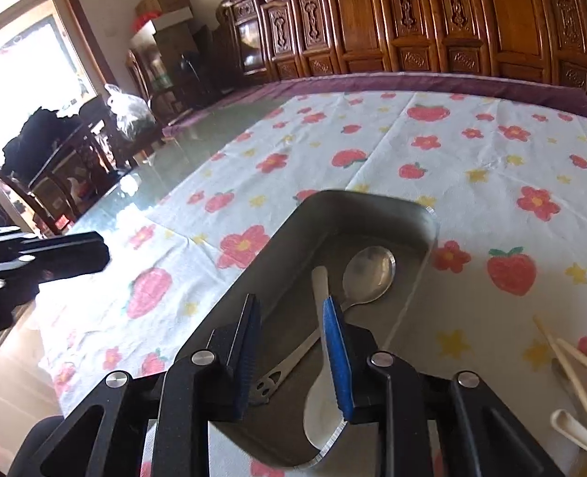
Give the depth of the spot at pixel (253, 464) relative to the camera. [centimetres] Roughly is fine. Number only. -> 15
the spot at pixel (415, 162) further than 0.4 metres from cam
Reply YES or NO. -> NO
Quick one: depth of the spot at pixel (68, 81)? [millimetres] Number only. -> 2193
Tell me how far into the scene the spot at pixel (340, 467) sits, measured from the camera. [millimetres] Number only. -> 140
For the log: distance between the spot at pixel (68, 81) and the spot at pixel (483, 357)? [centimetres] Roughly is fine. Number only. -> 392
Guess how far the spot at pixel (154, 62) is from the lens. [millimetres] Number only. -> 1484
